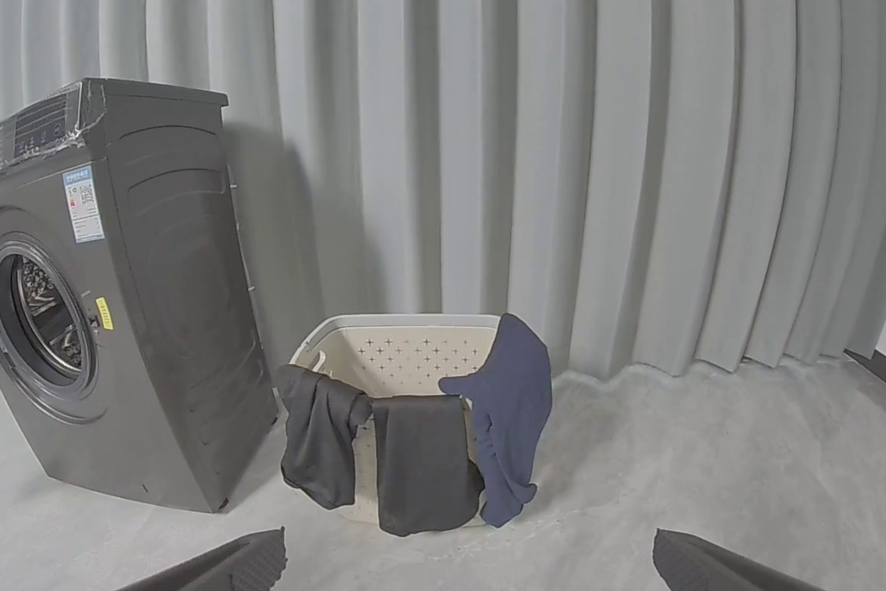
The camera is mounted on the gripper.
> Can I get the width of the grey garment at <430, 488>? [centimeters] Format: JSON
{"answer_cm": 15.1}
